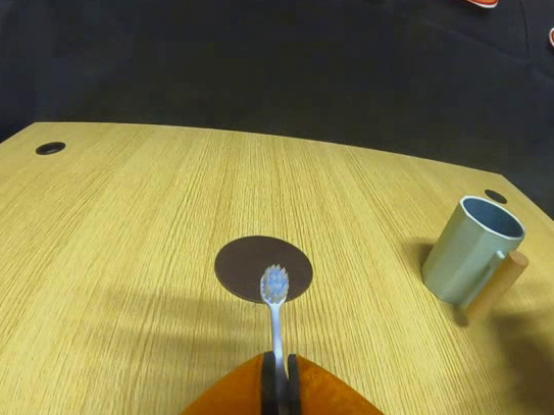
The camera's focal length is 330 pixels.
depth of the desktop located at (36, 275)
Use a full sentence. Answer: Relative to the camera, the desktop located at (36, 275) sits at a depth of 0.223 metres.
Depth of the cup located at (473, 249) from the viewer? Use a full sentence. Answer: From the lens, the cup located at (473, 249) is about 0.239 metres away.
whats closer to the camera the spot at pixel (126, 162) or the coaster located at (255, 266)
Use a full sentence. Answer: Comparing the spot at pixel (126, 162) with the coaster located at (255, 266), the nearer to the camera is the coaster located at (255, 266).
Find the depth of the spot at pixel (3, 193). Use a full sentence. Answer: The spot at pixel (3, 193) is at a depth of 0.314 metres.
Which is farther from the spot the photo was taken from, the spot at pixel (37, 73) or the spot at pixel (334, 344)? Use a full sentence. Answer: Of the spot at pixel (37, 73) and the spot at pixel (334, 344), the one with the larger depth is the spot at pixel (37, 73).
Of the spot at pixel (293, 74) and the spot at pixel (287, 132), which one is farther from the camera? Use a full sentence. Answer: Of the spot at pixel (287, 132) and the spot at pixel (293, 74), the camera is farther from the spot at pixel (287, 132).
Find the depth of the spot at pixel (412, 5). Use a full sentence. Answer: Looking through the camera, the spot at pixel (412, 5) is about 0.401 metres away.
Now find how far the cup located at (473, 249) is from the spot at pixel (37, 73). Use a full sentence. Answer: Taking depth into account, the spot at pixel (37, 73) and the cup located at (473, 249) are 0.699 metres apart.
